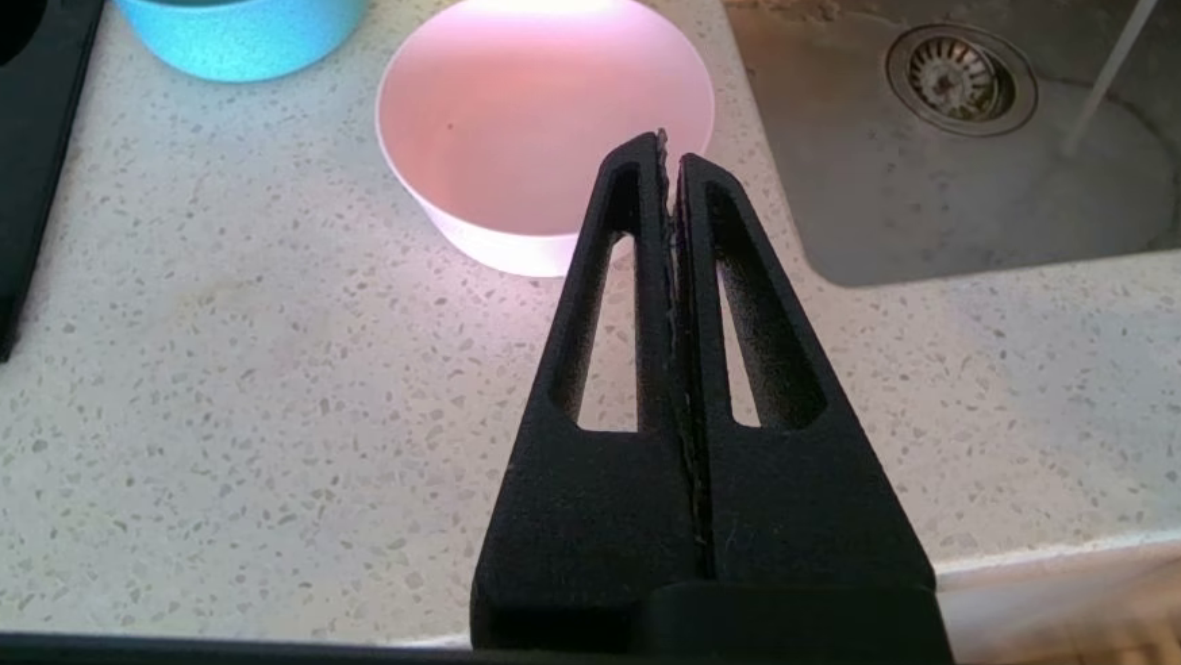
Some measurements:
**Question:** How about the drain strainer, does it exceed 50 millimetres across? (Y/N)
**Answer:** Y

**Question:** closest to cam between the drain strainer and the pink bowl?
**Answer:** The pink bowl, it seems.

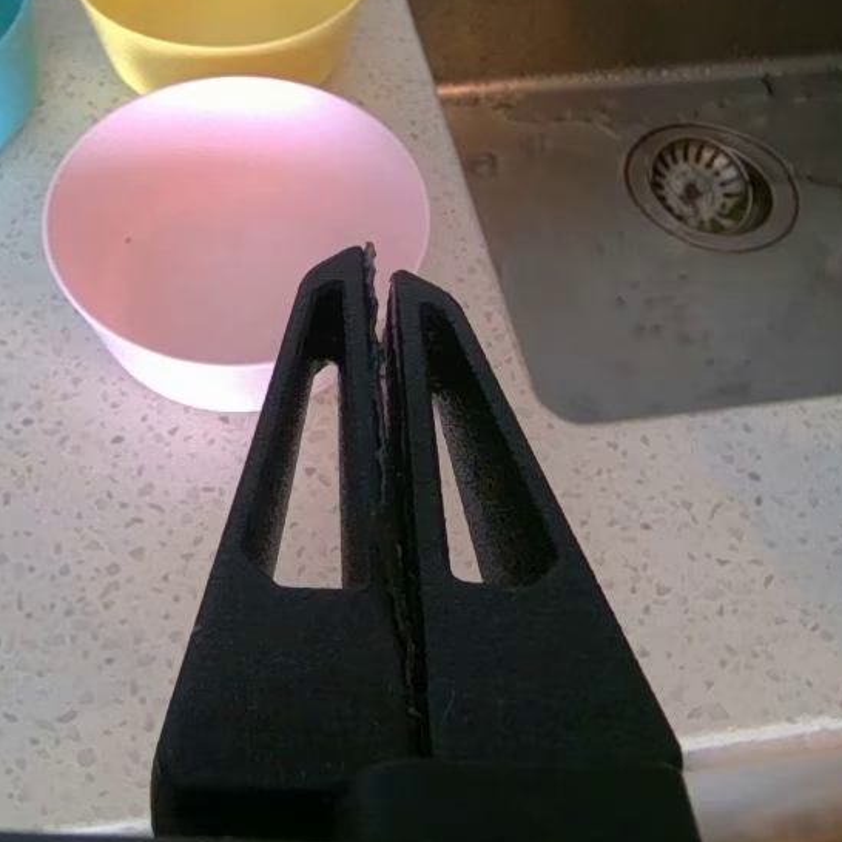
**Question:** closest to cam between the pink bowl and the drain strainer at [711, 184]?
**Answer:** The pink bowl, it seems.

